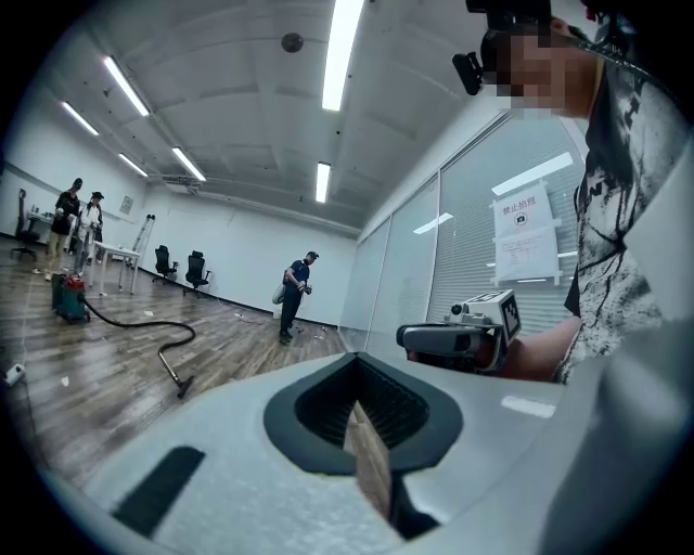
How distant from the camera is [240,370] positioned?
137.0 cm

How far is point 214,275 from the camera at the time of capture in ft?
12.21

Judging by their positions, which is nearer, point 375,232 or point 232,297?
point 375,232

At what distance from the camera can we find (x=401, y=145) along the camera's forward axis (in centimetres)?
234.1

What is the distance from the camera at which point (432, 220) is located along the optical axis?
4.555 feet

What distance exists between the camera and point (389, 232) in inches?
92.12

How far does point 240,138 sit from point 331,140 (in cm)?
209.8

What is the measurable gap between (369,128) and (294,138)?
1.52 meters

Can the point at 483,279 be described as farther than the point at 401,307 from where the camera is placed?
No

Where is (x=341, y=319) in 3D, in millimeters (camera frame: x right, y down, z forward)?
(-319, 1164, 4279)

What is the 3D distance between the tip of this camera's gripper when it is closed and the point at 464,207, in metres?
1.33

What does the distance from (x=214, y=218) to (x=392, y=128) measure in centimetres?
497.2

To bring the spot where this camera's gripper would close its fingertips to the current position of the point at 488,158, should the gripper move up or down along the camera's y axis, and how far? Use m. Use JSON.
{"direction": "up", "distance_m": 0.863}

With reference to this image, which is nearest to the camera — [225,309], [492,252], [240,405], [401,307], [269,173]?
[240,405]

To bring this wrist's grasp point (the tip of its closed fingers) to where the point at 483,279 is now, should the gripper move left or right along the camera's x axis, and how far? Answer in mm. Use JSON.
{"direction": "right", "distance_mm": 735}

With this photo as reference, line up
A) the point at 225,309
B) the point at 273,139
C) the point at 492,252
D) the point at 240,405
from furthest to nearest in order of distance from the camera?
the point at 225,309 > the point at 273,139 > the point at 492,252 > the point at 240,405

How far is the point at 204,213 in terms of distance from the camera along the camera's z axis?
3692 millimetres

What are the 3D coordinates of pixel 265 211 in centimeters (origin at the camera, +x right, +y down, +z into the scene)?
(-247.4, -179.6, 414.3)

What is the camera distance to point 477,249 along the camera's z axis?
2.853ft

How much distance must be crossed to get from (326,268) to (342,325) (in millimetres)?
1580

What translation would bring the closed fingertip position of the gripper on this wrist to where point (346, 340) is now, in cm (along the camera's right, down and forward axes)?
(-14.3, 128.4, 311.2)

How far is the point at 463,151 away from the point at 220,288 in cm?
545.9

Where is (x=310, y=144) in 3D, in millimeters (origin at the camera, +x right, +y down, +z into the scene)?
(-851, -2633, 2737)

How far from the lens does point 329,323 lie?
436.0 centimetres

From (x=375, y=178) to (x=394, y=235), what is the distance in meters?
1.98

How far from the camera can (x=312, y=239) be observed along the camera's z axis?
441.1cm

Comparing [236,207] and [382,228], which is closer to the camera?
[382,228]
